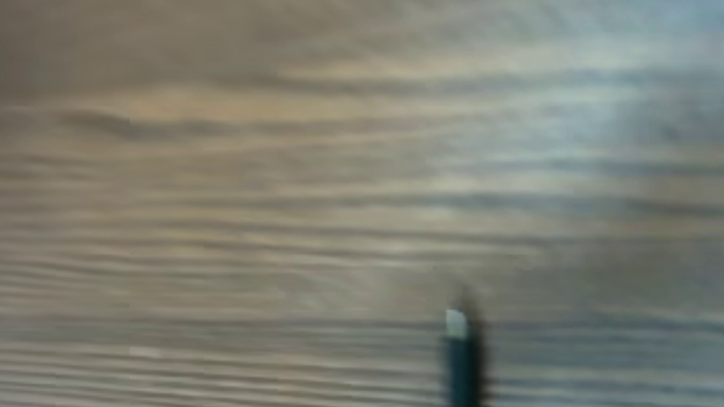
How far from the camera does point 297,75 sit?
8.51 inches

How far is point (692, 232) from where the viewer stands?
0.577 feet

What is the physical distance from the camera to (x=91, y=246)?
253mm

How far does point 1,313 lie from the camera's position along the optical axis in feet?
0.894

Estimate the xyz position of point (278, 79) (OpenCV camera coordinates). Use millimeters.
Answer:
(-23, -35, 219)

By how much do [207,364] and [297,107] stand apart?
8.6 centimetres

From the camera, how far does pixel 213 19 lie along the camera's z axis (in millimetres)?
226

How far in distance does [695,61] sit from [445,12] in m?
0.064

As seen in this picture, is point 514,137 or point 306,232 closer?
point 514,137

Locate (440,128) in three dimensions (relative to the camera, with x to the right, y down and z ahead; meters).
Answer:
(0.021, -0.020, 0.200)

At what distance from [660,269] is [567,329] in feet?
0.092

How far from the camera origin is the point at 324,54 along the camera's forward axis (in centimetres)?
21.2

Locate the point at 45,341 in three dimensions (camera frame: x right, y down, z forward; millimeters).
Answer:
(-108, 47, 265)

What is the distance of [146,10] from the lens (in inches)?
9.25

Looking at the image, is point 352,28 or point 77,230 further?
point 77,230

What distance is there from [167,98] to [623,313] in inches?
5.79

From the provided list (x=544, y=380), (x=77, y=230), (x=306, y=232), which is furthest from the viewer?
(x=77, y=230)

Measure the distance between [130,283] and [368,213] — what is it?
8.8 cm

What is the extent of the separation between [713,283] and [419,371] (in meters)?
0.081

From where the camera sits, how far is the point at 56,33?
0.250 meters

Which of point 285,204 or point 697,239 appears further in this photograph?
point 285,204

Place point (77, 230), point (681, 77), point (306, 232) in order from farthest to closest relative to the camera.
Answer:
point (77, 230) → point (306, 232) → point (681, 77)

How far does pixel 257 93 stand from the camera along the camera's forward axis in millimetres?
222
